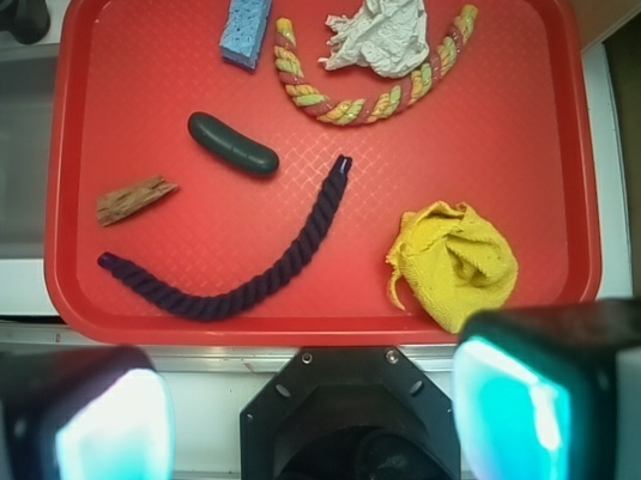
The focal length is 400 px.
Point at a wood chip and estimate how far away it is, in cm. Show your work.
Pixel: (137, 200)
Opposite edges: (96, 214), (170, 183)
Size in the image = sqrt((170 - 96)**2 + (214 - 183)**2) = 80 px
Real size ~ 6.1 cm
Depth = focal length * real size / size in the image = 400 * 6.1 / 80 = 30.5 cm
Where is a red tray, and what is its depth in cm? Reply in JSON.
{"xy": [550, 119], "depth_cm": 31.7}
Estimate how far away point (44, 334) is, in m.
0.300
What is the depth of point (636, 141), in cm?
31.4
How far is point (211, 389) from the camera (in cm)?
29.6
